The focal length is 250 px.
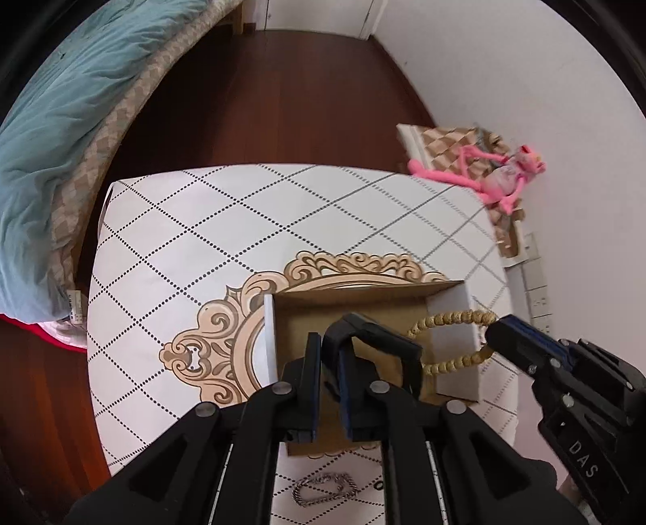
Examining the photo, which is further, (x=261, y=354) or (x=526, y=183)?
(x=526, y=183)

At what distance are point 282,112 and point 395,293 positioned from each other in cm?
102.7

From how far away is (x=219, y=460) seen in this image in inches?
2.25

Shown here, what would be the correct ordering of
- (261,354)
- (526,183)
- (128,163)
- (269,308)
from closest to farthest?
1. (269,308)
2. (261,354)
3. (526,183)
4. (128,163)

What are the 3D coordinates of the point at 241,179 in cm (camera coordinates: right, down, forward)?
(-9.9, -11.3, 26.7)

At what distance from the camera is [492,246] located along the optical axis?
1.053ft

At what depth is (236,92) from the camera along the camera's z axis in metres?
0.897

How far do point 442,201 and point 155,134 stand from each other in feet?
3.635

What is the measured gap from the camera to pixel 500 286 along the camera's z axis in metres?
0.303

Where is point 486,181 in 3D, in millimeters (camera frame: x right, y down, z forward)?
(514, -296, 628)

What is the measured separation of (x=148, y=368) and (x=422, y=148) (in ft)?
2.727

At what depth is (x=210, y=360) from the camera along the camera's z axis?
0.208m

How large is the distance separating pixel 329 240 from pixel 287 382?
199mm

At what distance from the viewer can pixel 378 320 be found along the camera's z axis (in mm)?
246

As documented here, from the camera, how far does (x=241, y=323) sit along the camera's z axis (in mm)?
225

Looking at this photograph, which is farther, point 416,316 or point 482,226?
point 482,226

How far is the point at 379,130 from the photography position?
98.5 cm
